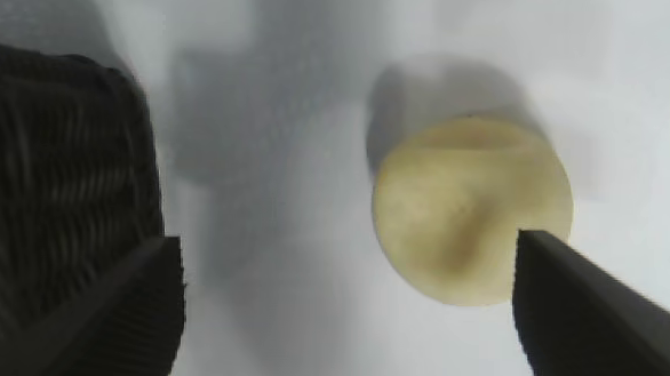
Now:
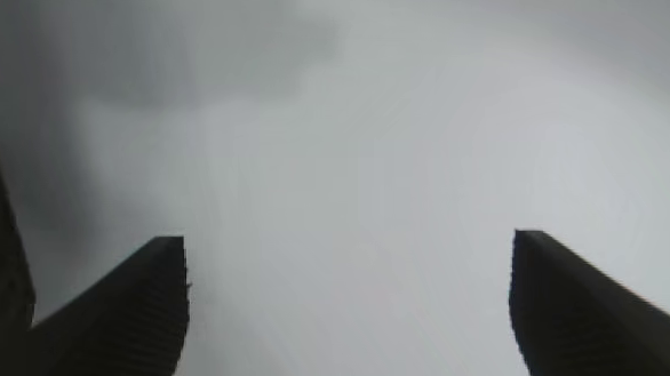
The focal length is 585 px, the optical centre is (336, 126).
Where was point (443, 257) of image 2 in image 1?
out of view
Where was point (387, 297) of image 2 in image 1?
out of view
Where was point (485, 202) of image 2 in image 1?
out of view
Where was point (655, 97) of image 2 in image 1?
out of view
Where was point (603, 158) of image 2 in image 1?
out of view
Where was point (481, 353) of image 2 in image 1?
out of view
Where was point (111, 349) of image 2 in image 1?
on the gripper
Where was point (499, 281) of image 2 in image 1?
out of view
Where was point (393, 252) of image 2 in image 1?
out of view
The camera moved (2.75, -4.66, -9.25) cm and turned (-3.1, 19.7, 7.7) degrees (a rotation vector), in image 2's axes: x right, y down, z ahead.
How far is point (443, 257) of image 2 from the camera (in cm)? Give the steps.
Match in image 1: out of view, so can't triangulate
Depth ≈ 33.0 cm
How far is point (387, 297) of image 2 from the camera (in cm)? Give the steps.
Match in image 1: out of view, so can't triangulate
Depth ≈ 33.3 cm
